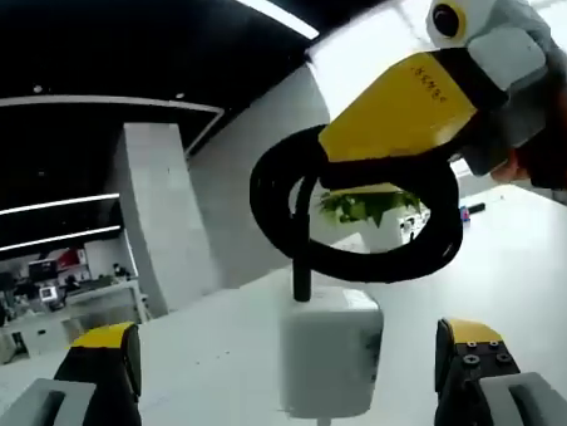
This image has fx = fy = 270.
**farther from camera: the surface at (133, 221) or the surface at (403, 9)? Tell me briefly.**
It would be the surface at (133, 221).

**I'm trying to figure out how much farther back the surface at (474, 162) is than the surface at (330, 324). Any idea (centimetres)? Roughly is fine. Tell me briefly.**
Roughly 3 centimeters.

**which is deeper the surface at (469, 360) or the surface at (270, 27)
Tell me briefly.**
The surface at (270, 27), I'd say.

